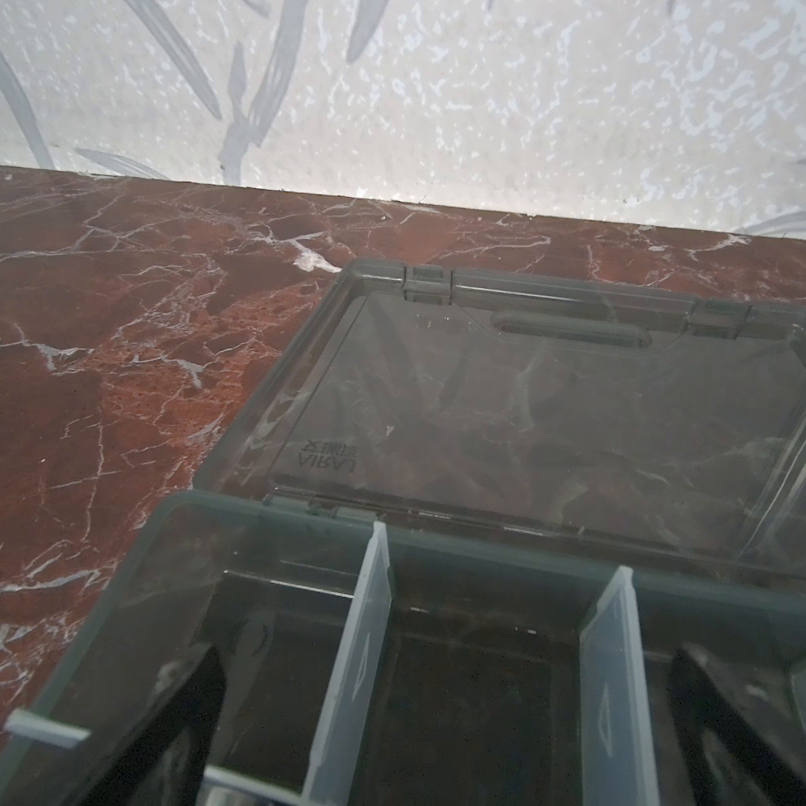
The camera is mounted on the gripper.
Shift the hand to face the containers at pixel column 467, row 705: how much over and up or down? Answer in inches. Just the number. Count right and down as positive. (0.3, 2.5)
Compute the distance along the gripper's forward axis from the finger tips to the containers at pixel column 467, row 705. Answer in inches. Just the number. 1.2
